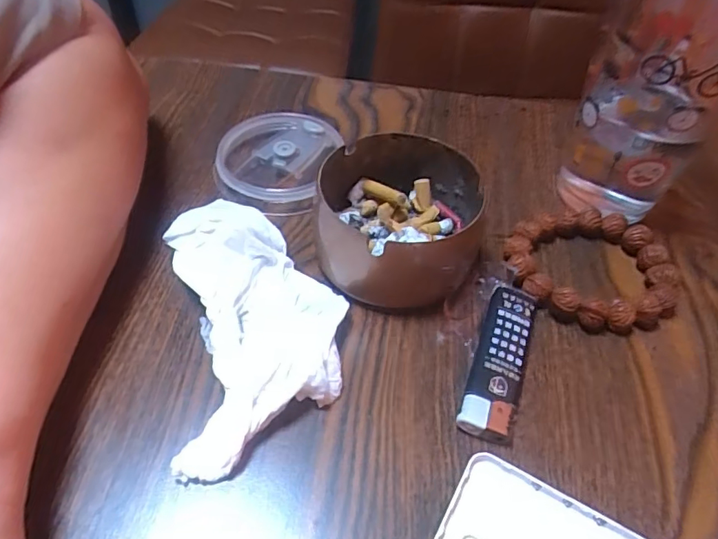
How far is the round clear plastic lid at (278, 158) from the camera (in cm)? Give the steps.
Edges: (218, 144), (343, 144)
Physical size ≈ 7.9 cm
Size in the image = 343 − 218 = 125 px
Focal length ≈ 530 px
Depth = focal length × physical size / size in the image = 530 × 7.9 / 125 = 33.5 cm
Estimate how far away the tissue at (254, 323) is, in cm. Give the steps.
Edges: (219, 198), (230, 474)
Physical size ≈ 13.1 cm
Size in the image = √((230 − 219)² + (474 − 198)²) = 276 px
Depth = focal length × physical size / size in the image = 530 × 13.1 / 276 = 25.2 cm
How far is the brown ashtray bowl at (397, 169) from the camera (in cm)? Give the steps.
Edges: (399, 132), (399, 309)
Physical size ≈ 9.4 cm
Size in the image = 309 − 132 = 177 px
Depth = focal length × physical size / size in the image = 530 × 9.4 / 177 = 28.1 cm
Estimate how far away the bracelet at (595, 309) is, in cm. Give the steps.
Edges: (508, 267), (676, 267)
Physical size ≈ 9.1 cm
Size in the image = 676 − 508 = 168 px
Depth = focal length × physical size / size in the image = 530 × 9.1 / 168 = 28.7 cm
